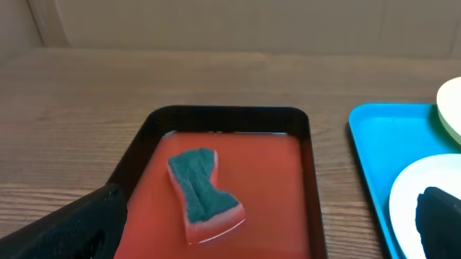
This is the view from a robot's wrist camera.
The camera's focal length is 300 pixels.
Look at the sponge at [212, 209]. Is the tray at [399, 135] farther from the camera than that, or closer? Farther.
Which way do you shift the gripper sideways to widen the gap between it and the sponge? Right.
Is the tray at [399, 135] positioned on the left of my jaws? Yes or no? No.
For the sponge to reach the tray at [399, 135], which vertical direction in the image does it need to move? Up.
